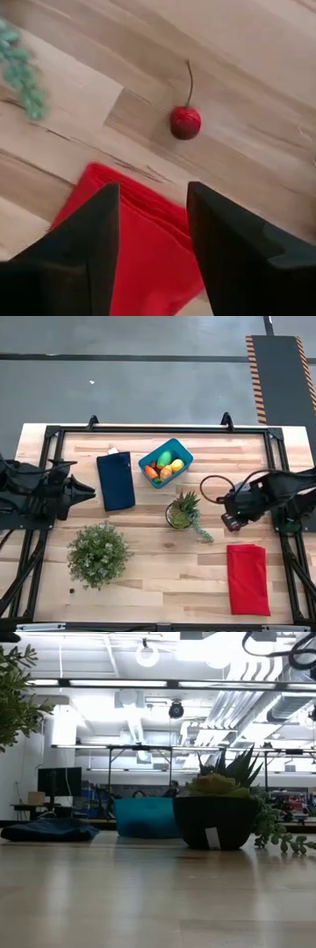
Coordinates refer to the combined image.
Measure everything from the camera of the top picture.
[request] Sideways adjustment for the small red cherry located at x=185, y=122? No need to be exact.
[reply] 3 cm to the right
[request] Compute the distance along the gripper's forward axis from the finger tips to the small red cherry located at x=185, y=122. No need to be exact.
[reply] 10 cm
